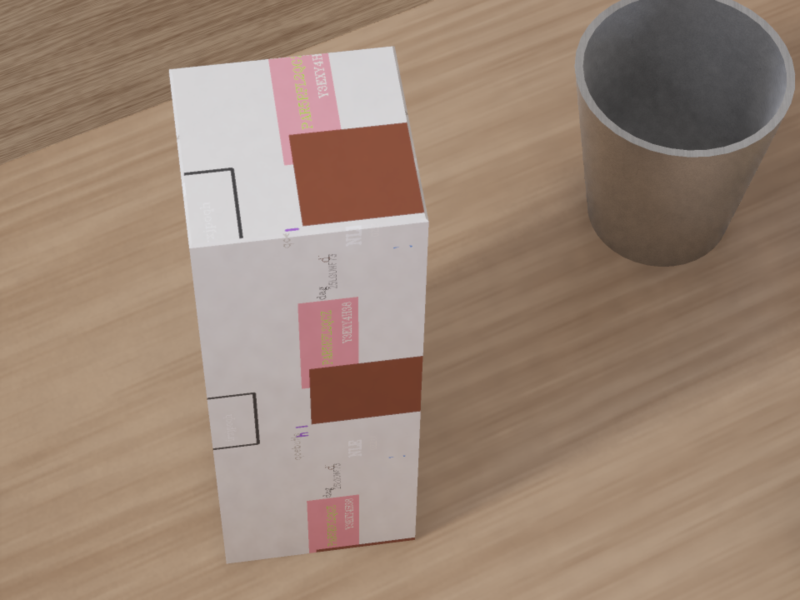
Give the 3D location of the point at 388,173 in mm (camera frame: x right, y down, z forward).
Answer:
(-3, -35, 590)

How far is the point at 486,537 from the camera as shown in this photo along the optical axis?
73.9 cm

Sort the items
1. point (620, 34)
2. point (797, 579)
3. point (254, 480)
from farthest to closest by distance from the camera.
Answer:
point (620, 34) → point (797, 579) → point (254, 480)

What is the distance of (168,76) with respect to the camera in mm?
1993

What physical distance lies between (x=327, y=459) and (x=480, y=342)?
0.122 meters

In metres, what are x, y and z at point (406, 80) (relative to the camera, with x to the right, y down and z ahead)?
(0.003, -0.090, 0.856)

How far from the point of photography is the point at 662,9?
30.63 inches

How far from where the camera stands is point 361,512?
714 millimetres

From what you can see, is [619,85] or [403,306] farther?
[619,85]

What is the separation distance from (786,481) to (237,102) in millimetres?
268

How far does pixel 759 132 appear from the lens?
737mm

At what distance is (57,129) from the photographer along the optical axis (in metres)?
1.955

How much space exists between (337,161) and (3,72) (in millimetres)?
1457

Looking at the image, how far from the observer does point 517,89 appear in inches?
33.65

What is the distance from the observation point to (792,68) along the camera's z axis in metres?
0.754

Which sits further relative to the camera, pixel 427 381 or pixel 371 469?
pixel 427 381

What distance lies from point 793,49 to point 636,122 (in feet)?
0.308
